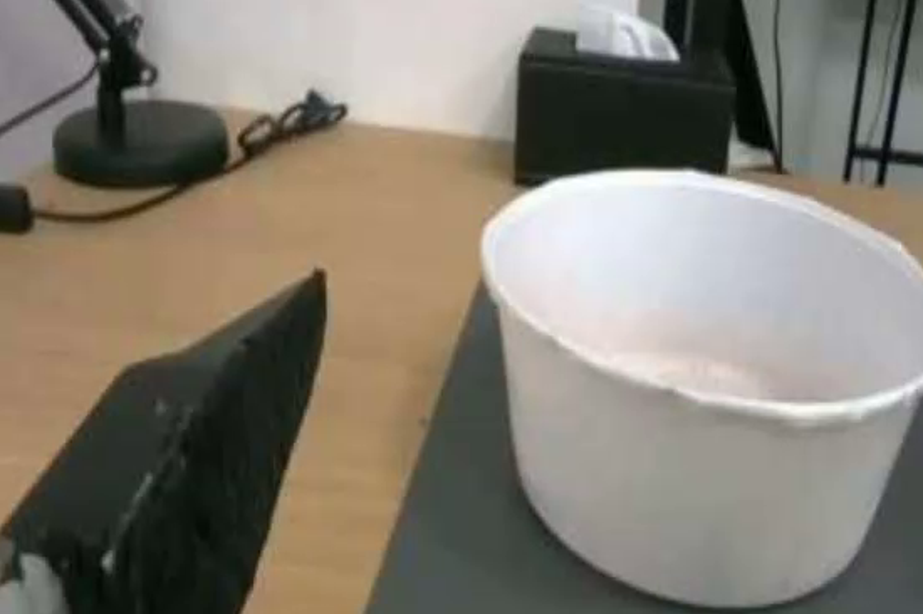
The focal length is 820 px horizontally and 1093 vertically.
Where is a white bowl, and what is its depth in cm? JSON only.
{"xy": [724, 349], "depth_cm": 51.0}
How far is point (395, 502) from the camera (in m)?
0.412
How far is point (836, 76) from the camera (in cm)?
319.1
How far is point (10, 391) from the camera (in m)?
0.458
